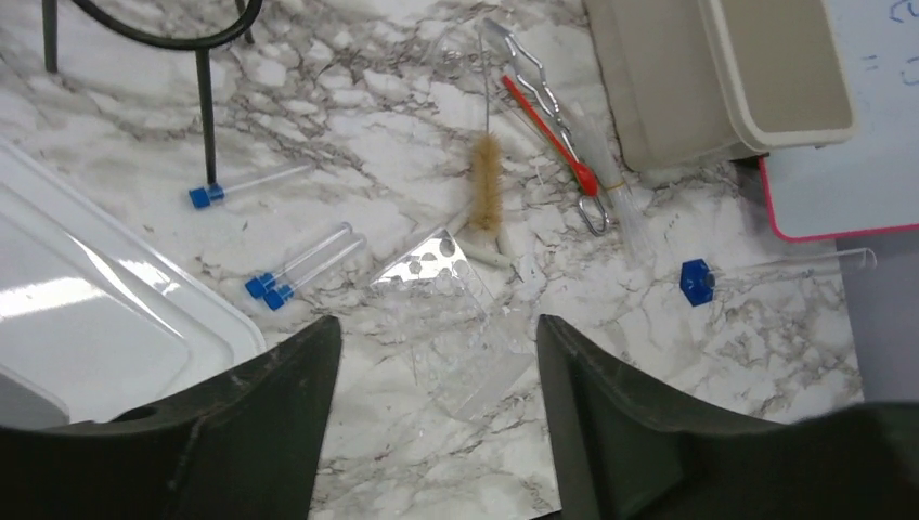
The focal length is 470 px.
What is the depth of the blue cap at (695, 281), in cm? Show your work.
True size ≈ 5.0 cm
Endpoints: (690, 261), (701, 303)
Apparent size = √((701 - 690)² + (303 - 261)²) = 43 px
Distance = focal length · true size / apparent size = 470 · 5.0 / 43 = 54.7 cm
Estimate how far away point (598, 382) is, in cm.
9.0
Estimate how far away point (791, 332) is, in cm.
62.3
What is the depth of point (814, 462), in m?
0.040
